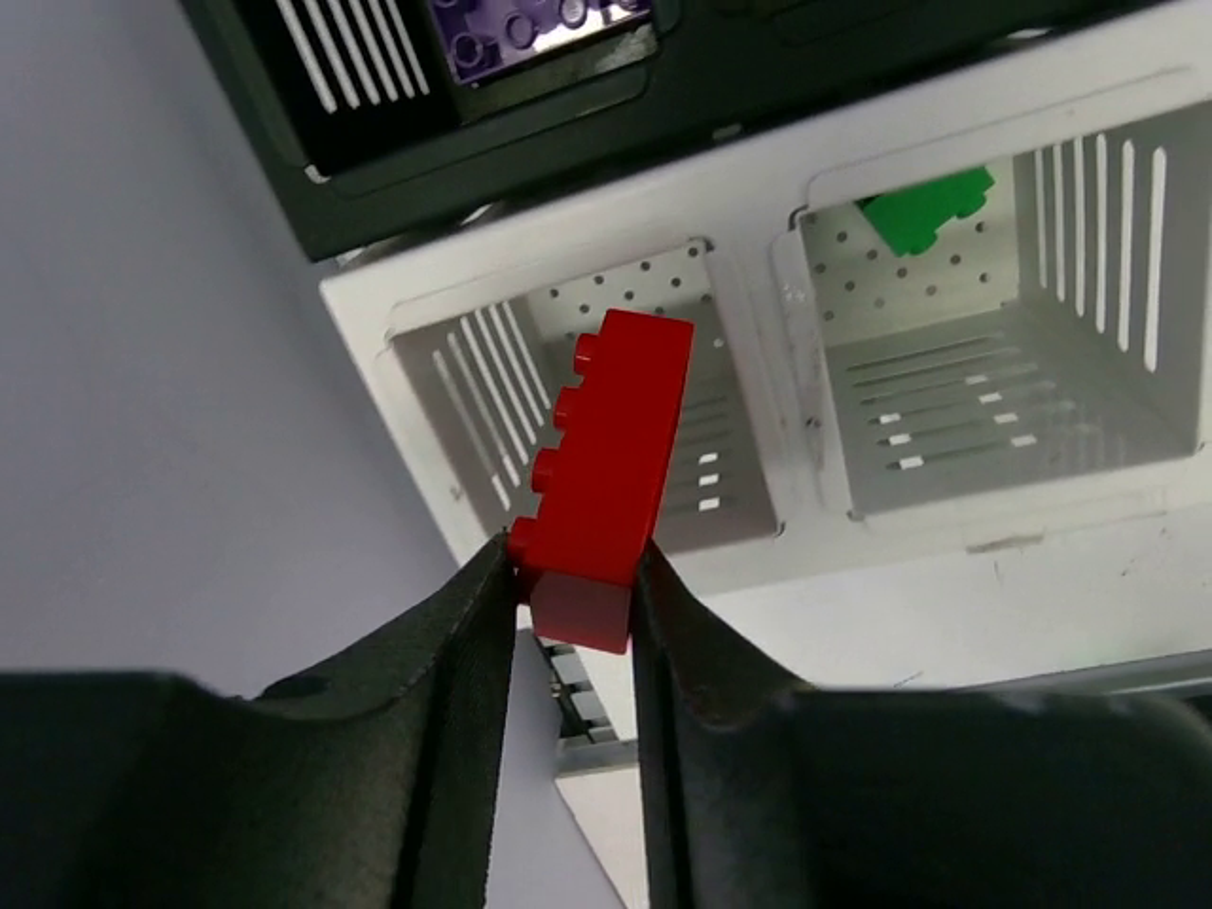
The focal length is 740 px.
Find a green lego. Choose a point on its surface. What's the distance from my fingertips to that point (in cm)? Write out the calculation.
Where the fingertips would meet: at (573, 547), depth ≈ 14.9 cm
Green lego: at (906, 216), depth ≈ 21.1 cm
Ahead = object depth - fingertip depth = 21.1 - 14.9 = 6.2 cm
Right of the fingertips ≈ 9.3 cm
Down from the fingertips ≈ -8.7 cm
Straight-line distance = √(ahead² + right² + down²) = √(6.2² + 9.3² + (-8.7)²) = 14.2 cm
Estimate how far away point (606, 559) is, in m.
0.131
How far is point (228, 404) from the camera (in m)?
0.256
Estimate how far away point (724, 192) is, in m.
0.145
